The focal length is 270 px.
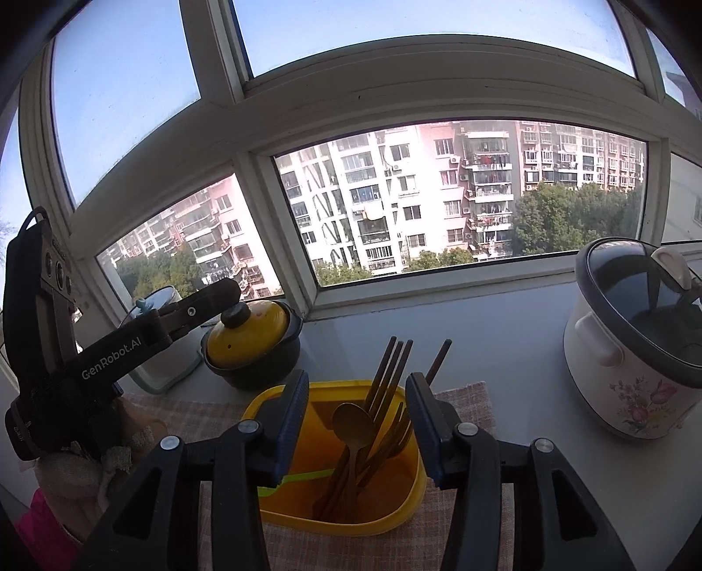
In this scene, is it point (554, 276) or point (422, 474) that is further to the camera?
point (554, 276)

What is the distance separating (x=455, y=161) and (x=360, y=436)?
0.428 m

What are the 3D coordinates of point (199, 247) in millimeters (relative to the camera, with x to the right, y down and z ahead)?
(-346, -129, 526)

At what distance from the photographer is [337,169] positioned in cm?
41.3

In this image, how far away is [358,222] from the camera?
471mm

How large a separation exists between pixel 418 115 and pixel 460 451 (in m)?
0.409

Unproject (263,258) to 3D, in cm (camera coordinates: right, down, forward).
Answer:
(-18.8, -9.7, 53.3)

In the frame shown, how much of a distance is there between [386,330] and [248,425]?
1.272 ft

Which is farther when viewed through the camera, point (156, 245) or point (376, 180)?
point (156, 245)

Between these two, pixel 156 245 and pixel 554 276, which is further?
pixel 156 245

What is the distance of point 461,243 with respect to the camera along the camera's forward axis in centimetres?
47.7

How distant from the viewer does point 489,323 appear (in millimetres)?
405

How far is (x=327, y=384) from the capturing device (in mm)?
213

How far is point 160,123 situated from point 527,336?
2.428ft

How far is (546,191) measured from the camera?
1.265 feet

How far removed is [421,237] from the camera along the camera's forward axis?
0.480 m

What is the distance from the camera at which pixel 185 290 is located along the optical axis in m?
0.604

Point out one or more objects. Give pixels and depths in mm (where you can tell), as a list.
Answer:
- yellow container (407, 496)
- green spoon (303, 476)
- brown spoon (352, 421): 183 mm
